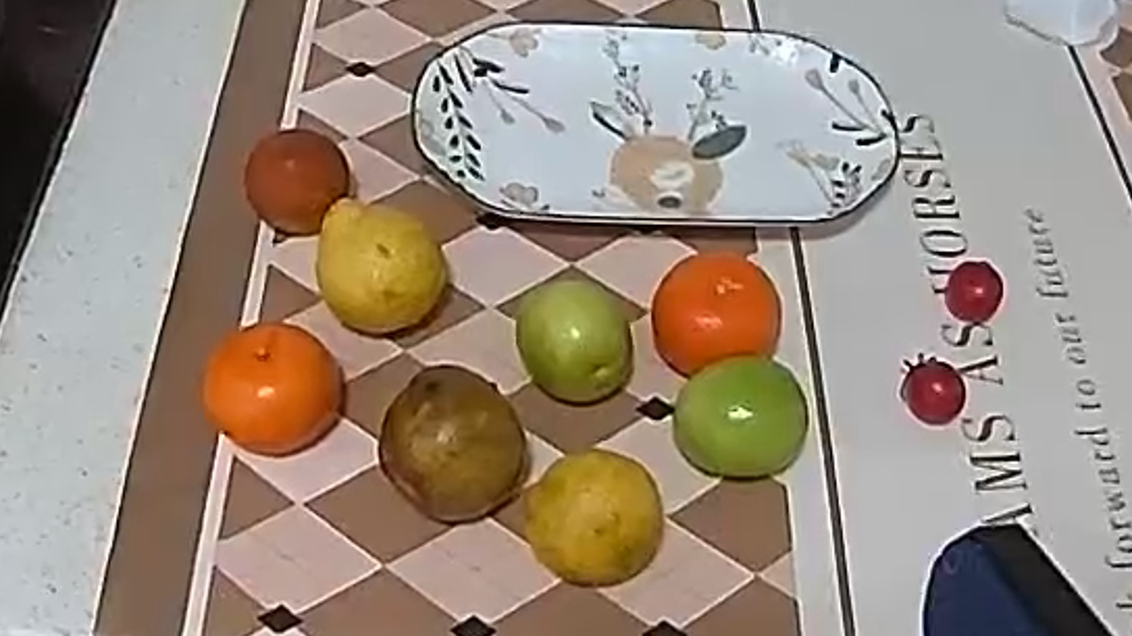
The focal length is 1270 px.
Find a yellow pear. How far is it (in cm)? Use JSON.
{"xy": [381, 267], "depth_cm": 59.5}
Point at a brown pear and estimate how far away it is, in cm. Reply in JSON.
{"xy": [450, 443], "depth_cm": 52.4}
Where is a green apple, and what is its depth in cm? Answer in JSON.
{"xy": [739, 416], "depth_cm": 54.3}
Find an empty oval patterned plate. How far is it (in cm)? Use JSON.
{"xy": [656, 125], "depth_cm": 71.8}
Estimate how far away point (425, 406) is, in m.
0.533
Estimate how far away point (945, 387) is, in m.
0.573
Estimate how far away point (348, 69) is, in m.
0.771
